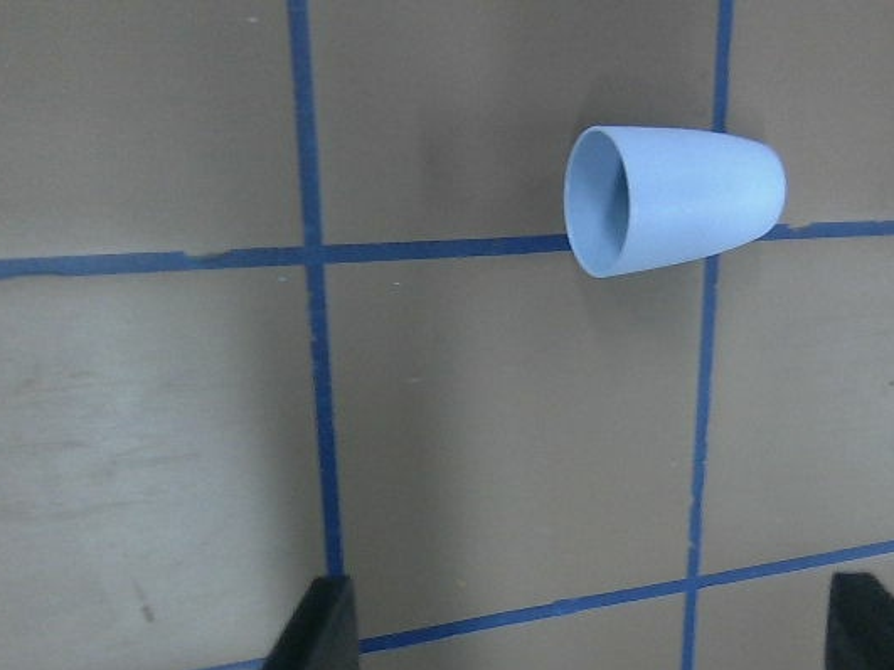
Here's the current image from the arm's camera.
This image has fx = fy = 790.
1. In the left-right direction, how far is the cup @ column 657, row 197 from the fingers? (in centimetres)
4 centimetres to the right
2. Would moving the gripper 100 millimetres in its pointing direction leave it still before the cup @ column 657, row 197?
yes
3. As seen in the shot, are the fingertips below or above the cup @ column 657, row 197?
below
